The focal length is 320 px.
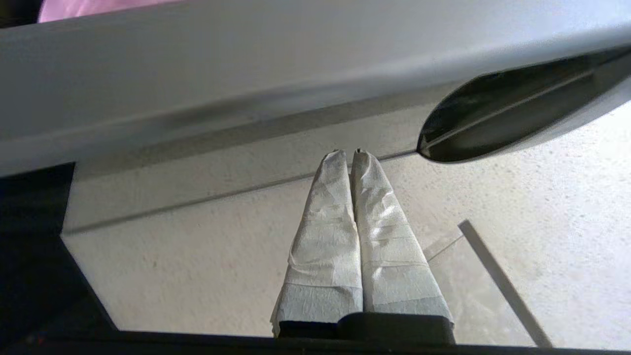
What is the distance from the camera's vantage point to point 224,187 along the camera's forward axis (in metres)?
0.352

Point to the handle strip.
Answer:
(246, 74)

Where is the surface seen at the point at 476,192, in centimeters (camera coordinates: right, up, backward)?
(19.2, -1.7, -37.9)

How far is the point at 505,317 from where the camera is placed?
14.70 inches

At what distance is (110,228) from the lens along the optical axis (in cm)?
33.4

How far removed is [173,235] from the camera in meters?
0.341

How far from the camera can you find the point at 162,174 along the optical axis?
1.129ft

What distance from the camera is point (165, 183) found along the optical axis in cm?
34.4

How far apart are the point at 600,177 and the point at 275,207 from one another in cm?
41.0

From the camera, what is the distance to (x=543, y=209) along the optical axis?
0.388 meters

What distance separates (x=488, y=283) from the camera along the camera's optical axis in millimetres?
374

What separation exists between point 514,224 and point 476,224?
0.163ft

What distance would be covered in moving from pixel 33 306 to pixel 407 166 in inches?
16.61

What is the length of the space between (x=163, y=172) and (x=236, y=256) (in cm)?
12.1

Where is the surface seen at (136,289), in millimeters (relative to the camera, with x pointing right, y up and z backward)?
(-189, -116, -332)
